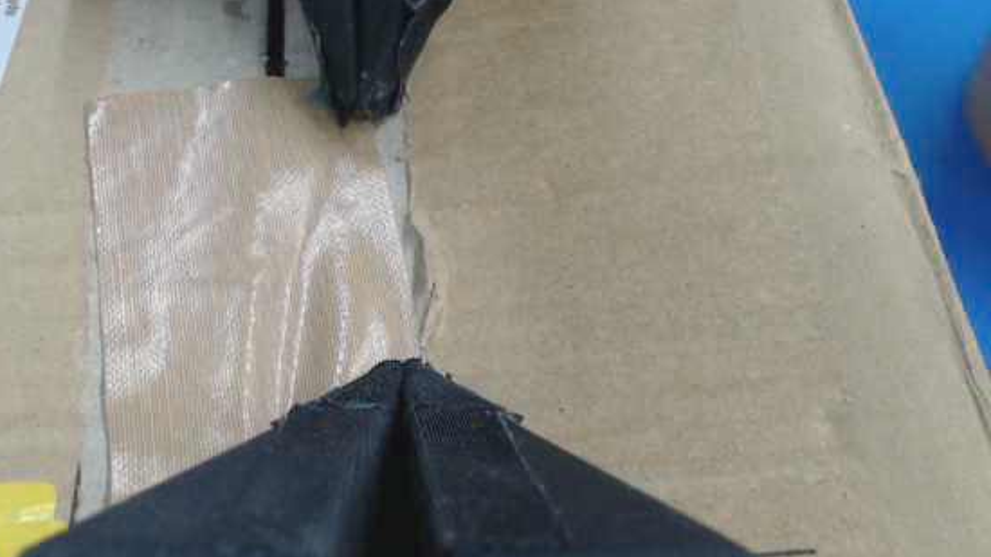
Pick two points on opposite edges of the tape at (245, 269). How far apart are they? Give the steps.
True span ~ 4.3 cm
Edge pixels: (91, 295), (413, 278)
Span in the image = sqrt((413 - 91)**2 + (295 - 278)**2) = 322 px
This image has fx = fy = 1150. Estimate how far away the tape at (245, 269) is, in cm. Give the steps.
Distance from the camera = focal length * true span / span in the image = 1150 * 4.3 / 322 = 15.4 cm
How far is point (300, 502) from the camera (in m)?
0.088
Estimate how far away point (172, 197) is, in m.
0.159
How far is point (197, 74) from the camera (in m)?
0.170
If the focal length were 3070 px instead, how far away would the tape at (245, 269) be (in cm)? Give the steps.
Distance from the camera = focal length * true span / span in the image = 3070 * 4.3 / 322 = 41.0 cm
